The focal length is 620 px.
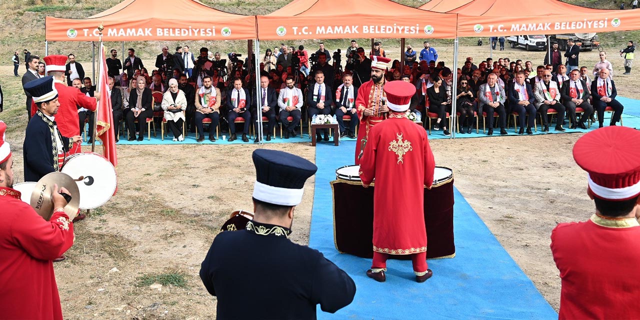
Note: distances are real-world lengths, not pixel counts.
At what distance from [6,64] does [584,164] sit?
38.3m

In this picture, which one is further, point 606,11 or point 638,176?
point 606,11

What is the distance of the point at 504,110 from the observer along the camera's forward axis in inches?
544

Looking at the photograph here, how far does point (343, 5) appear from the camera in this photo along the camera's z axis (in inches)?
532

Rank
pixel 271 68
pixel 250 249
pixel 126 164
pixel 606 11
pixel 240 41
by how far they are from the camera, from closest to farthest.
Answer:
pixel 250 249, pixel 126 164, pixel 606 11, pixel 271 68, pixel 240 41

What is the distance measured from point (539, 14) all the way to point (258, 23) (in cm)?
636

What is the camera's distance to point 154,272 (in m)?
6.33

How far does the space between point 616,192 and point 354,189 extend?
375 centimetres

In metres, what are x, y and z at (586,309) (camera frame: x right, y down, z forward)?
(1.24, 0.69, 2.88)

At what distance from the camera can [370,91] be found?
7871 mm

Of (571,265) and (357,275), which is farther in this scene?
(357,275)

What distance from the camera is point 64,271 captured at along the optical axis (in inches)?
251

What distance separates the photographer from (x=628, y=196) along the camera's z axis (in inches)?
107

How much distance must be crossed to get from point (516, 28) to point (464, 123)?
249 centimetres

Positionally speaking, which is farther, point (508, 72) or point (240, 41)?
point (240, 41)

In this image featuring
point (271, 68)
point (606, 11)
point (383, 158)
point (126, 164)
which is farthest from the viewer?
point (271, 68)

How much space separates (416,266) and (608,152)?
3.37 m

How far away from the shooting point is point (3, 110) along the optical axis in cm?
1820

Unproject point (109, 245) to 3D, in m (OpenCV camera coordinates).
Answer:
(-2.42, 0.99, 7.14)

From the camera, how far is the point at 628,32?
39531 mm

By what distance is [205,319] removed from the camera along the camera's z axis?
529 cm

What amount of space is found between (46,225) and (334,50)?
38376 millimetres

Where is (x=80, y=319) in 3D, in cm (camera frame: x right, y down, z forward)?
(-205, 137, 530)
